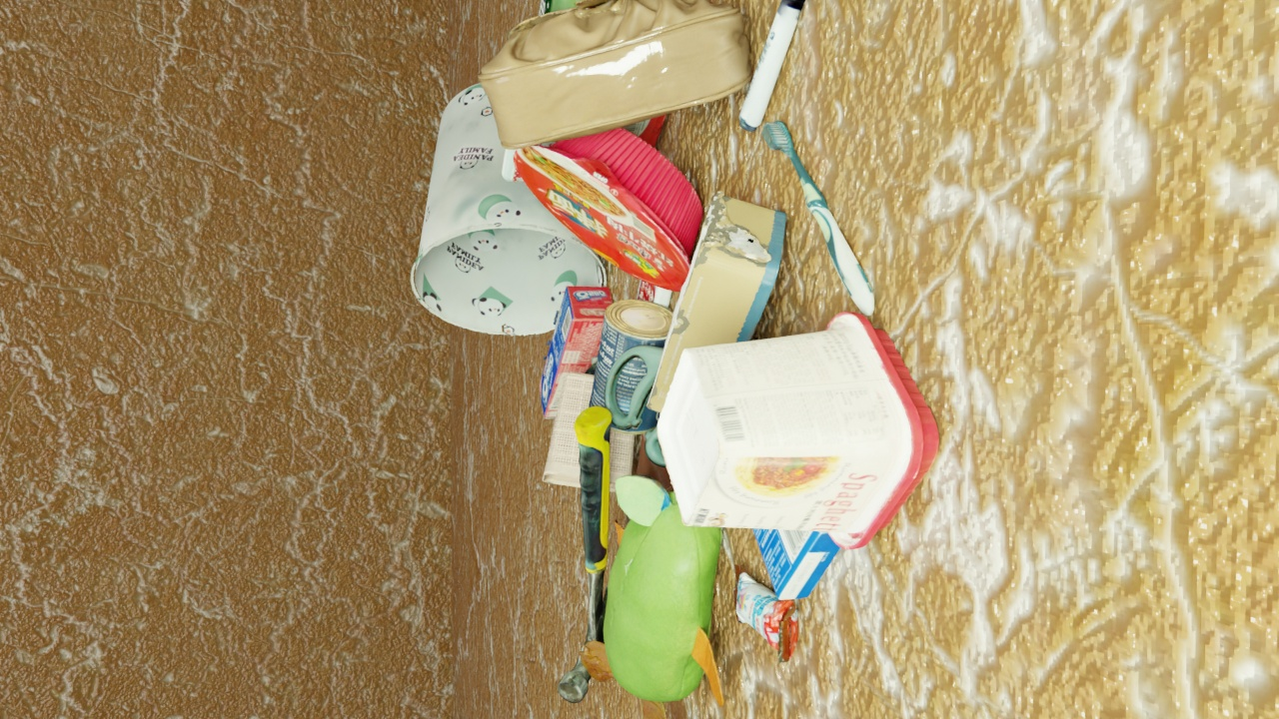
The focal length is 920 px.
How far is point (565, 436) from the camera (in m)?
0.925
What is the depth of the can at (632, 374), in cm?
87.9
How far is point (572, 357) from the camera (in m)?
1.117
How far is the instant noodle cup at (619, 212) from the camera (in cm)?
80.1
